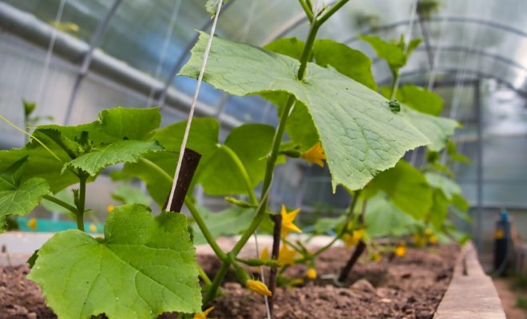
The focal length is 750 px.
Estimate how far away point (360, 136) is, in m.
0.63
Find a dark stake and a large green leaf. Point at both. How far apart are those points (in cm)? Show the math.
Dark stake: at (184, 179), depth: about 65.2 cm
Large green leaf: at (325, 100), depth: about 65.0 cm
Gap across the image: about 14.0 cm
Depth gap = 65.2 - 65.0 = 0.2 cm
Straight-line distance = sqrt(gap across the image^2 + depth gap^2) = sqrt(14.0^2 + 0.2^2) = 14.0 cm
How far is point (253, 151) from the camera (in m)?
0.88
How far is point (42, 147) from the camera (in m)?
0.66
